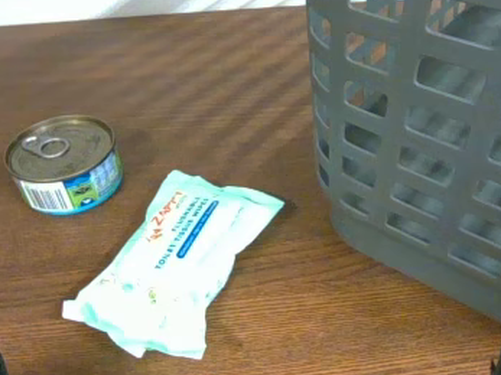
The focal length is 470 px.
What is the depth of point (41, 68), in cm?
47.8
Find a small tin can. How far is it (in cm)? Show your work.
Pixel: (62, 155)
Endpoints: (19, 188), (114, 140)
Size in pixels = √((114 − 19)² + (188 − 140)²) = 106 px
Actual size ≈ 7.0 cm
Depth = focal length × actual size ÷ size in pixels = 470 × 7.0 ÷ 106 = 31.0 cm
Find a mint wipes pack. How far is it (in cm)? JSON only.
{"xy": [145, 302], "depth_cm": 24.7}
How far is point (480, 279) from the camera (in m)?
0.24
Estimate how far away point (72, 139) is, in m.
0.34
